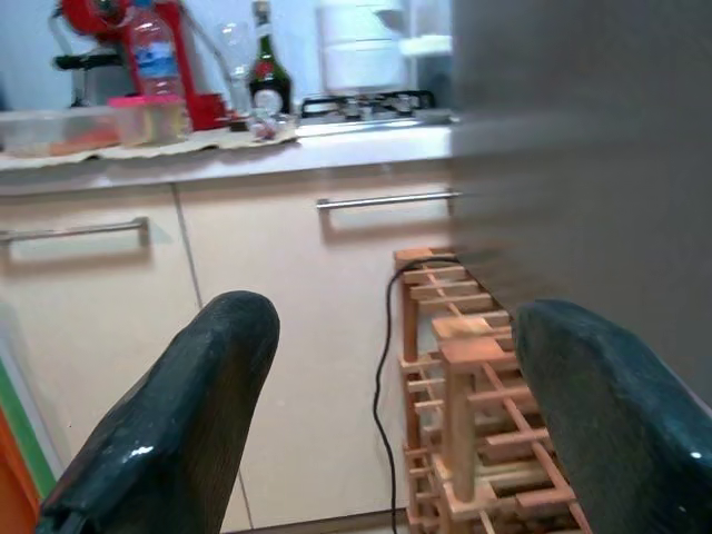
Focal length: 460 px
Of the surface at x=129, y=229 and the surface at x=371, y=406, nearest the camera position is the surface at x=129, y=229.
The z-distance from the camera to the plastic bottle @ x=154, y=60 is 0.724m.
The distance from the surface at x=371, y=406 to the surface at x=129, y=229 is 0.478m.
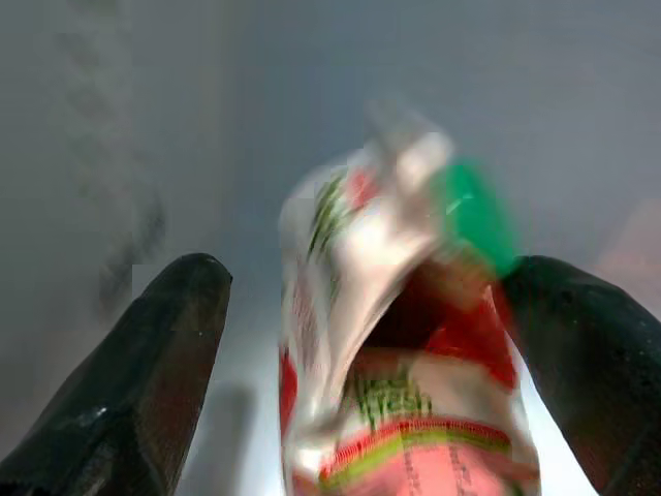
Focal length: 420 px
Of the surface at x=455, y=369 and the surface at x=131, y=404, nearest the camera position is the surface at x=131, y=404.
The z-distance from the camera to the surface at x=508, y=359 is 0.096m.
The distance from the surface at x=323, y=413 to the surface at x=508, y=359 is 0.045m.
